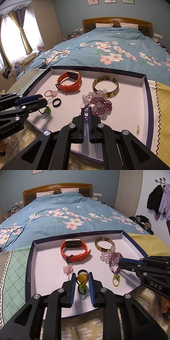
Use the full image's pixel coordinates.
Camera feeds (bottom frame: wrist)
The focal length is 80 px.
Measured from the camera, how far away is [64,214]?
54.5 centimetres

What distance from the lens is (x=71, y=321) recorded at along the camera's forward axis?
98mm

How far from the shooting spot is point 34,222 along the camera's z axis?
42.3 centimetres

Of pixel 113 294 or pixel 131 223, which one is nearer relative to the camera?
pixel 113 294

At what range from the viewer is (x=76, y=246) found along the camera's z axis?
212mm

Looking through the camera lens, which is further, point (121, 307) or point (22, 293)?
point (22, 293)

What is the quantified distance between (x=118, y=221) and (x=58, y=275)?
73.5 cm

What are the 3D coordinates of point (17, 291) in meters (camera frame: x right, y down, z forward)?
(-0.140, 0.079, 0.111)

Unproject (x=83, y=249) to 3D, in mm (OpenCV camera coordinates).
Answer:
(-5, -14, 214)

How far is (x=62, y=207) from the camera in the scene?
2.293ft

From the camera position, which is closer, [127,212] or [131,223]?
[131,223]

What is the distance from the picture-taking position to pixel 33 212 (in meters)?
0.610

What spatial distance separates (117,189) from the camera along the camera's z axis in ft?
5.610

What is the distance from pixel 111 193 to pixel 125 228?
85.10 inches

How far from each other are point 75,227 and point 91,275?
0.365 m

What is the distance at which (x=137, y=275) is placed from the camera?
113 mm

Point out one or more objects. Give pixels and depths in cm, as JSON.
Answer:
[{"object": "tray", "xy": [31, 264], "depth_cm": 14.6}, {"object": "small charm", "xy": [82, 283], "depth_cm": 12.8}]

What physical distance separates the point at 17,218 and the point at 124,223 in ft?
3.872
